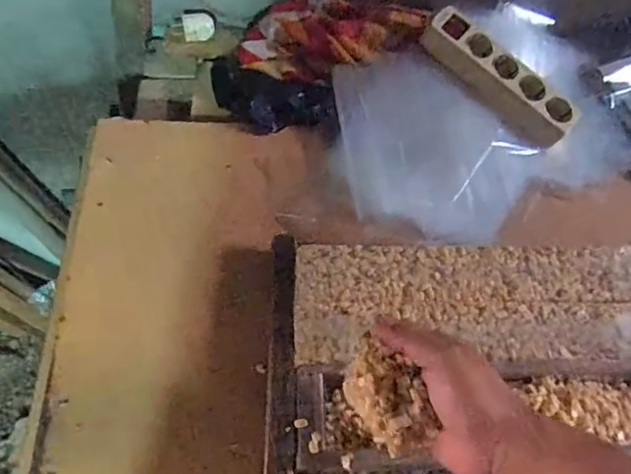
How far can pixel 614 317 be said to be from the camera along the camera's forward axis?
0.542m

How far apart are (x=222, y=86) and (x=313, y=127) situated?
0.500ft

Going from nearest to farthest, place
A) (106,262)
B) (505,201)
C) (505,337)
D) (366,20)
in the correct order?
(505,337) < (106,262) < (505,201) < (366,20)

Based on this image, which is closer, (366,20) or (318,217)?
(318,217)

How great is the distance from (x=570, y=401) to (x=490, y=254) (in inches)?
6.29

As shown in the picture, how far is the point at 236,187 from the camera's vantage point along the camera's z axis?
658 mm

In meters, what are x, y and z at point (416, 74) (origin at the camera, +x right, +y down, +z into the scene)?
(0.132, -0.211, 0.699)

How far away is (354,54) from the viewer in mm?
719

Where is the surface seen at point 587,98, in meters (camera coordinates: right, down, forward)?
(0.375, -0.191, 0.743)

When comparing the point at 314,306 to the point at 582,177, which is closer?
the point at 314,306

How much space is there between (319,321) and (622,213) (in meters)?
0.454

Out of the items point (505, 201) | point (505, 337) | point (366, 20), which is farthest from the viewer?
point (366, 20)

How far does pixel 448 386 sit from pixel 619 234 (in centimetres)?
47.1

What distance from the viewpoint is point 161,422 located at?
1.664 ft

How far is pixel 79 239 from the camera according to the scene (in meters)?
0.586

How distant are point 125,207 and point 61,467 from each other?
281mm

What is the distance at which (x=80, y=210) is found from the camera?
60.7cm

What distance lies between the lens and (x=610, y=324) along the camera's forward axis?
53.7 centimetres

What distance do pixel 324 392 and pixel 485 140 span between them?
0.388 meters

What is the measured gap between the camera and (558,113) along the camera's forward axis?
71.6 centimetres

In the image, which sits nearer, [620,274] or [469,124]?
[620,274]

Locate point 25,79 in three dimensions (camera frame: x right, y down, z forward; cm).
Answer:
(-51.2, -27.7, 94.0)

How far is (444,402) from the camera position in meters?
0.359
